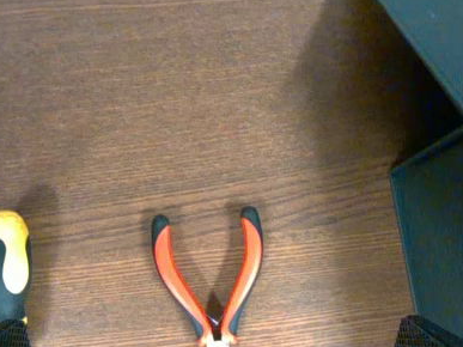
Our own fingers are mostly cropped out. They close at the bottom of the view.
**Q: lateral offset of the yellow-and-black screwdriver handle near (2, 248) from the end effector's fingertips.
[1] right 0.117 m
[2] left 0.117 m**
2

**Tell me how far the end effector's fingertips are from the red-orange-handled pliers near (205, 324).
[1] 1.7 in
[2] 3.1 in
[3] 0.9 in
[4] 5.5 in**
4

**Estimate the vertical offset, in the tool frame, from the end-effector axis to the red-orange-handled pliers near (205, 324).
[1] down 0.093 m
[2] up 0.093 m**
1

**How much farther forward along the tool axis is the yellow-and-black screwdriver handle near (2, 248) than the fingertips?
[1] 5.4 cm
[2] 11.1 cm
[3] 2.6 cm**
2

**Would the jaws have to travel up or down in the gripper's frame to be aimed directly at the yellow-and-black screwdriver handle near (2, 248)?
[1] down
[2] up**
1

